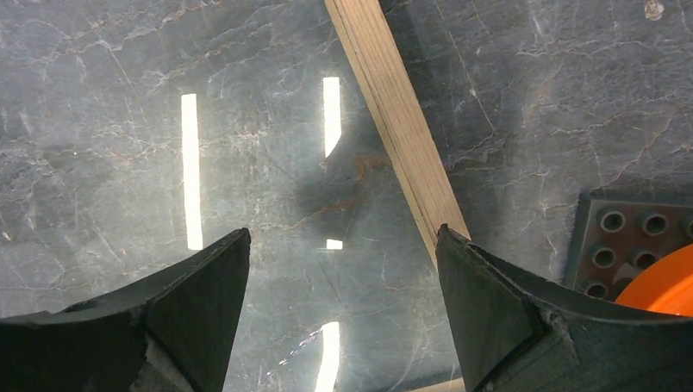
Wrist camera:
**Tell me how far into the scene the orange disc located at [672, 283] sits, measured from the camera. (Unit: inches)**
I'd say 4.7 in.

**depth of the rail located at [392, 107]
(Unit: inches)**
It's 6.3 in away.

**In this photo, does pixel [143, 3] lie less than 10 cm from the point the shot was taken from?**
No

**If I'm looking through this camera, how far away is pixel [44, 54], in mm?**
180 mm from the camera.

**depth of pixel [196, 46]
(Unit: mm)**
It's roughly 168 mm from the lens.

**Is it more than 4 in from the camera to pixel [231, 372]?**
Yes

